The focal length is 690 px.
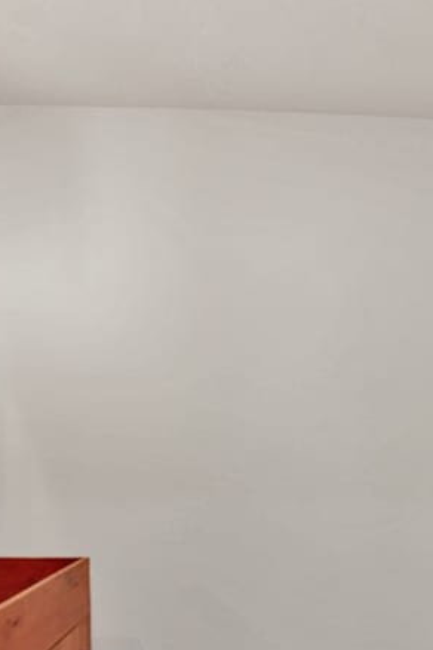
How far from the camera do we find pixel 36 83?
8.72 ft

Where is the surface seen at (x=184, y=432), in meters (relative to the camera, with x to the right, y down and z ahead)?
(-0.12, 0.41, 2.57)

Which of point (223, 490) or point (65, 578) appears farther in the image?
point (223, 490)

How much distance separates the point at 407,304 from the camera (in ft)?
8.63

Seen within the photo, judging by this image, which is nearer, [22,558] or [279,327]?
[22,558]

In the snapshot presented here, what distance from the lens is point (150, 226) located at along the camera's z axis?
107 inches

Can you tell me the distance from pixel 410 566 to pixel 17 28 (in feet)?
7.16

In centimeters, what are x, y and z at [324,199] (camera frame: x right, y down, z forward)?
(41, -45, 272)

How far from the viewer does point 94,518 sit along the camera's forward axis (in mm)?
2514

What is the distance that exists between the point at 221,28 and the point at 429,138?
92 cm

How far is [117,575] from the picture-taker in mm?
2469

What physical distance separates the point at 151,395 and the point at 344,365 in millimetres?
731

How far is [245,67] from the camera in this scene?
249 cm

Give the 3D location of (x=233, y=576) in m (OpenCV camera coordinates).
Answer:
(0.06, 0.94, 2.45)

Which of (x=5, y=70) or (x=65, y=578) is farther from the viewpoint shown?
(x=5, y=70)

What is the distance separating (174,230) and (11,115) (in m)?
0.71

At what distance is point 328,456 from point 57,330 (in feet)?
3.62

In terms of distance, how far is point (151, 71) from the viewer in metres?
2.54

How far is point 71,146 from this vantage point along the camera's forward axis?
2.79 meters

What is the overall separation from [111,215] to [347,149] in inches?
36.0

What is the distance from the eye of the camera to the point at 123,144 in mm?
2778
